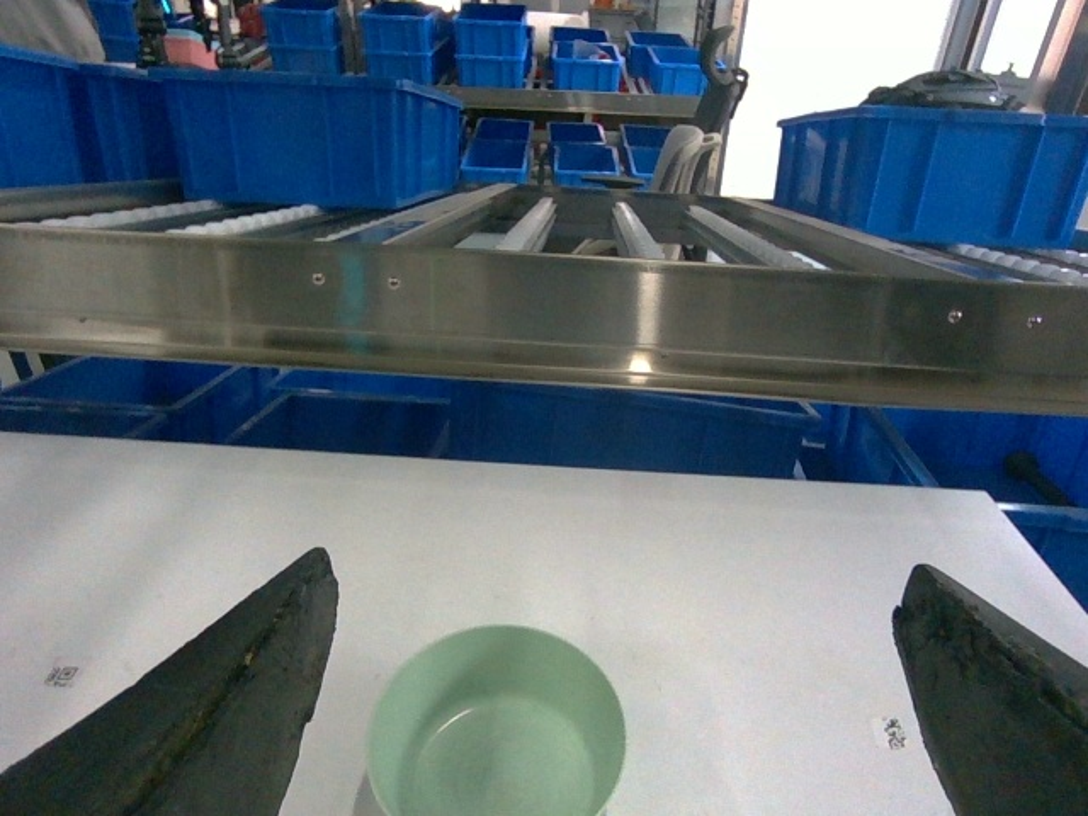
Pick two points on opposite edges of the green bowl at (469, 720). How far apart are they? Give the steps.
Real size ~ 12.3 cm
Endpoints: (371, 720), (623, 720)
Apparent size = 623 - 371 = 252 px
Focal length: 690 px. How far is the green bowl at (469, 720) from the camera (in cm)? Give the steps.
Distance = focal length * real size / apparent size = 690 * 12.3 / 252 = 33.7 cm
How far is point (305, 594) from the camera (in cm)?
8.7
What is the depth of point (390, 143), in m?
0.898
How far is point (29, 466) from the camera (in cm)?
55.3
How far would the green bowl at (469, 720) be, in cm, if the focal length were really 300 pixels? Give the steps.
Distance = focal length * real size / apparent size = 300 * 12.3 / 252 = 14.6 cm
